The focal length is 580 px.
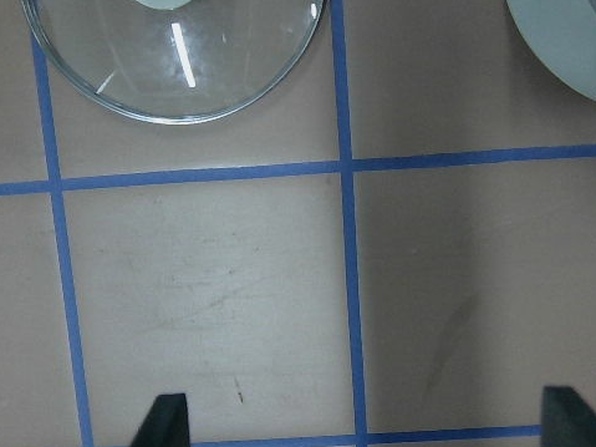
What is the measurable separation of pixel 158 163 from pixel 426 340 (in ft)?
0.868

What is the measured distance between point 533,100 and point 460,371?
0.757ft

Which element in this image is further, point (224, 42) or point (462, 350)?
point (462, 350)

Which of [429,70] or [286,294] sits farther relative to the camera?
[286,294]

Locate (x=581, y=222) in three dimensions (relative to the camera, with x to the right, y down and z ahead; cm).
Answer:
(23.0, -0.1, 46.1)

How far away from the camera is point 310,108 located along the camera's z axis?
454 mm

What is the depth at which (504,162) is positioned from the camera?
0.455m

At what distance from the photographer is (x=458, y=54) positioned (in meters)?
0.440

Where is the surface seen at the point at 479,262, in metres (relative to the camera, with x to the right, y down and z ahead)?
(0.149, 0.032, 0.471)

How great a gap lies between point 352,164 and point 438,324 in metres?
0.152

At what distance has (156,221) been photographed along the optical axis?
0.477m

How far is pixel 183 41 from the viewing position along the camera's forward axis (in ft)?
1.472

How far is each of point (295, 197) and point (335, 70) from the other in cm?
10.6

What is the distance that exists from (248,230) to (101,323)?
0.148m

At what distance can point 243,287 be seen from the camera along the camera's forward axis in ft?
1.586

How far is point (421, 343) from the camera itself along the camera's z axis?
486 mm

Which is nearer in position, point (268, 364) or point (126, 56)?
point (126, 56)

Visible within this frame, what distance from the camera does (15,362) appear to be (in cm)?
50.5

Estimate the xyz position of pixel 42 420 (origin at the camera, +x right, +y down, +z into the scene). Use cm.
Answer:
(-22.1, 17.0, 51.4)

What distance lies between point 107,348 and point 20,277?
93 mm

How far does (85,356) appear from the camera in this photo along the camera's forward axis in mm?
501
